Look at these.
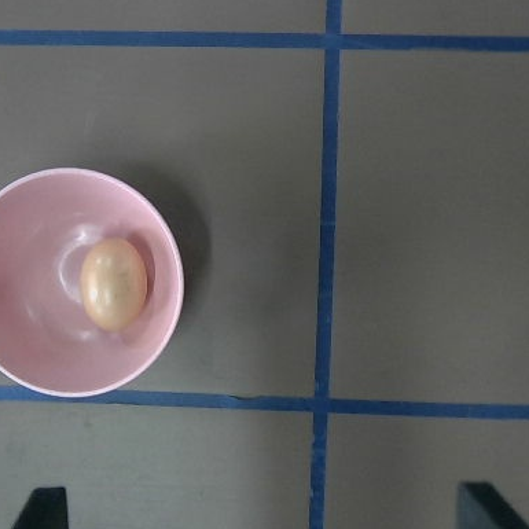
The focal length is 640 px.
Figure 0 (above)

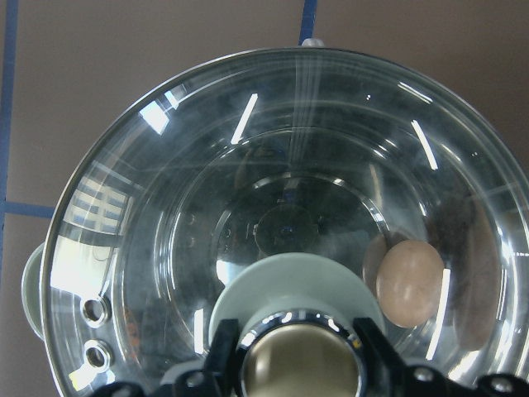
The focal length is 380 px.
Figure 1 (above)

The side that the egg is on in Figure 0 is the left.
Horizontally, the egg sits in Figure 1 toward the right.
